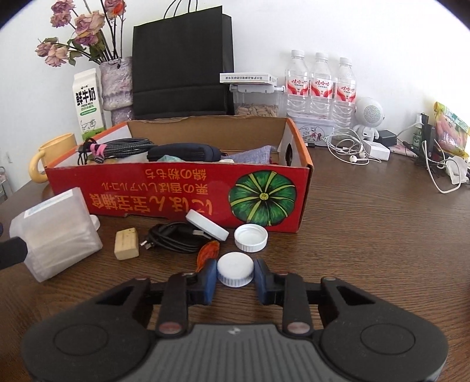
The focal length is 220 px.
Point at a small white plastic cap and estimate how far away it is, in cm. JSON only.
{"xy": [250, 236], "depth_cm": 19.7}
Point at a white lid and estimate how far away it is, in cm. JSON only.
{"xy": [235, 267], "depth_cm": 13.1}
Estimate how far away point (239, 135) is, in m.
0.383
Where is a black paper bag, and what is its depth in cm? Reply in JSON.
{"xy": [180, 55], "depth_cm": 40.6}
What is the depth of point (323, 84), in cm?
43.8
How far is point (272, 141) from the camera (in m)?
0.380
